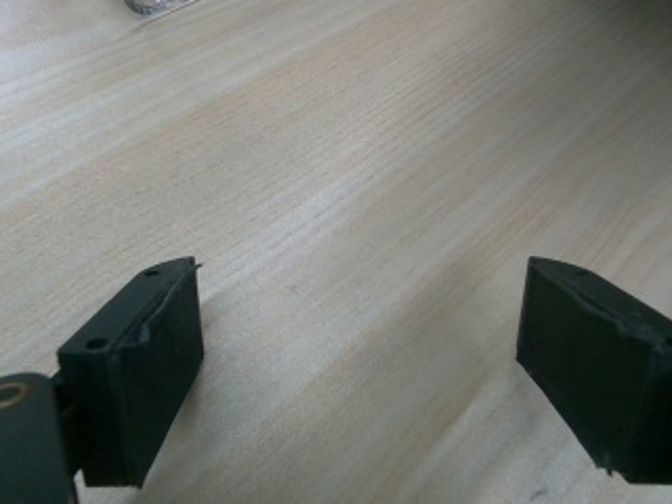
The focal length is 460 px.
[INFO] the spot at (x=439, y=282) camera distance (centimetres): 13
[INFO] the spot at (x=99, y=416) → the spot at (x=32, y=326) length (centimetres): 6
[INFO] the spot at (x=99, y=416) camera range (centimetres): 6
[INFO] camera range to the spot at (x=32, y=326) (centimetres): 11
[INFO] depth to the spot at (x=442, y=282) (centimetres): 13
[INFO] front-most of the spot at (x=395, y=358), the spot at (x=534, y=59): spot at (x=395, y=358)
